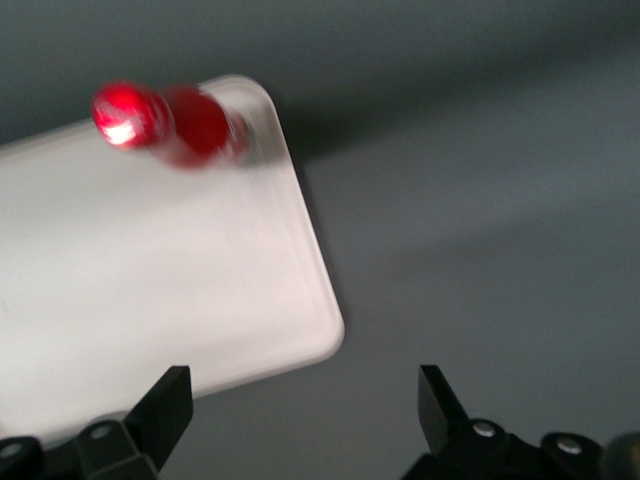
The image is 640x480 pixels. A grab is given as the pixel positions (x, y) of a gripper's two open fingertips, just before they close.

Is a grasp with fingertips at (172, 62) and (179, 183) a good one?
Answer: Yes

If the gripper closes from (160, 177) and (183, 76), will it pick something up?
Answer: Yes

